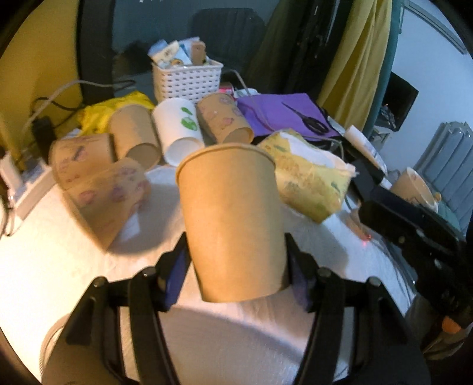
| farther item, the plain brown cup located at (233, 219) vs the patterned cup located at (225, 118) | The patterned cup. |
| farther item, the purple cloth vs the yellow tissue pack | The purple cloth. |
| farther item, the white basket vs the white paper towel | The white basket. |
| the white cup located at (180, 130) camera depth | 20 cm. |
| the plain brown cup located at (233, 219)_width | 6 cm. |
